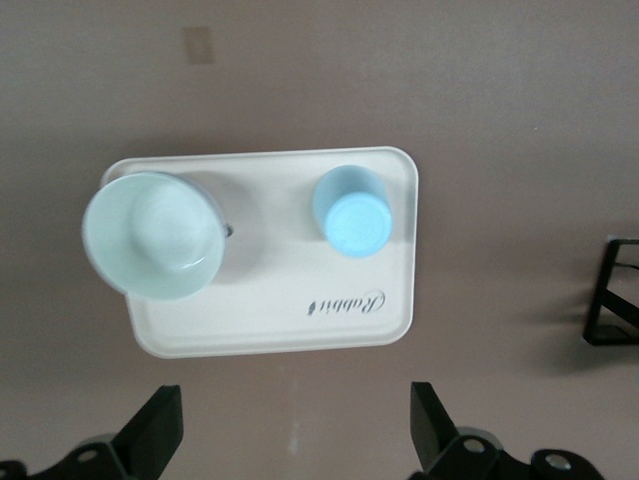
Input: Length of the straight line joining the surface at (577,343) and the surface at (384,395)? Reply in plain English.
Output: The surface at (384,395) lies at a distance from the surface at (577,343) of about 244 mm.
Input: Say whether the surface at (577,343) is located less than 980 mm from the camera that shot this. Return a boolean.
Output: True
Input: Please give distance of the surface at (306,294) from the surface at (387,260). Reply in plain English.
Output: In the real scene, the surface at (306,294) and the surface at (387,260) are separated by 96 mm, point to point.
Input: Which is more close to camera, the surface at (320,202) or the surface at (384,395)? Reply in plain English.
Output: Checking the surface at (320,202) against the surface at (384,395), the one with less depth is the surface at (320,202).
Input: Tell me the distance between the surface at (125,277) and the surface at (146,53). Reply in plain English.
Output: A straight line from the surface at (125,277) to the surface at (146,53) would be 202 mm long.
